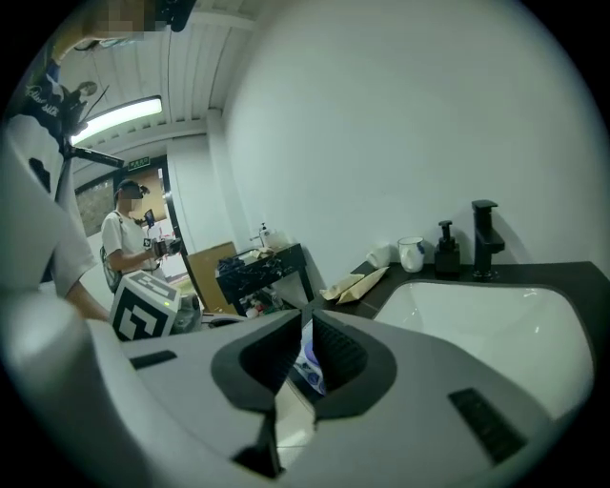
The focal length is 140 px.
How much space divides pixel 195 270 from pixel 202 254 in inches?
8.66

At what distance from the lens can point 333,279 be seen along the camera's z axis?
76.1 cm

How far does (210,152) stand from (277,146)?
160.9cm

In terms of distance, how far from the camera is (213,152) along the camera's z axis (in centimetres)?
149.1

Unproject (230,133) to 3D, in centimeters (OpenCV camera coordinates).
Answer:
(-88.9, -127.4, 135.5)

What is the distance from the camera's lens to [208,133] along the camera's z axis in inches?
58.57

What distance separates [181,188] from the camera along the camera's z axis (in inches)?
59.46

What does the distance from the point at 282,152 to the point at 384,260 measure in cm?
76.7

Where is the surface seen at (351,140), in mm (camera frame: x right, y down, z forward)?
(164, -357, 435)

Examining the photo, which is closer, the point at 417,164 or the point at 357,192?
the point at 417,164

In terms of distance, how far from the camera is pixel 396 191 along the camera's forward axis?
0.386 m

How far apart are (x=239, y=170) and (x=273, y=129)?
822mm

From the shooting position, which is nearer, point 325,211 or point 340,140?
point 340,140

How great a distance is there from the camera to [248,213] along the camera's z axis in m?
1.539

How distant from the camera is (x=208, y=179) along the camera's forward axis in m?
1.676

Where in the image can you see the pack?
(310, 367)

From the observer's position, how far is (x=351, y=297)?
1.070 feet

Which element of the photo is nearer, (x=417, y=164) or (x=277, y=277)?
(x=417, y=164)
